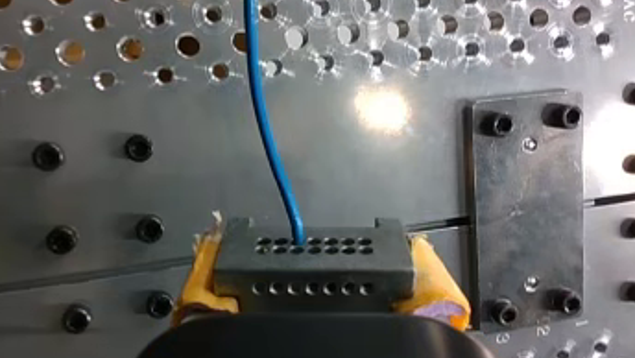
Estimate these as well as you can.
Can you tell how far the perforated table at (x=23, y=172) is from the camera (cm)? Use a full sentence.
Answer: Measured from the camera, the perforated table at (x=23, y=172) is 19.4 centimetres away.
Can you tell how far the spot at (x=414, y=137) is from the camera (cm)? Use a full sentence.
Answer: Measured from the camera, the spot at (x=414, y=137) is 22.5 centimetres away.
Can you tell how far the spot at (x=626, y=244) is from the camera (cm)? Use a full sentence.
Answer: Measured from the camera, the spot at (x=626, y=244) is 25.6 centimetres away.
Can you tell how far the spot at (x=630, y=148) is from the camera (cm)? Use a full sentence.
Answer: Measured from the camera, the spot at (x=630, y=148) is 24.9 centimetres away.
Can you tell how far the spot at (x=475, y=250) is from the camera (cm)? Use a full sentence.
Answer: Measured from the camera, the spot at (x=475, y=250) is 23.6 centimetres away.
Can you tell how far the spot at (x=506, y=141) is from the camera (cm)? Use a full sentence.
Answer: Measured from the camera, the spot at (x=506, y=141) is 22.9 centimetres away.
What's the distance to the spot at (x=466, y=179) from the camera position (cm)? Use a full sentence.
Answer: From the lens, the spot at (x=466, y=179) is about 23.3 centimetres away.
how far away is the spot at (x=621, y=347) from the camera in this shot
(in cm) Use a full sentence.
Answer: The spot at (x=621, y=347) sits 26.5 centimetres from the camera.
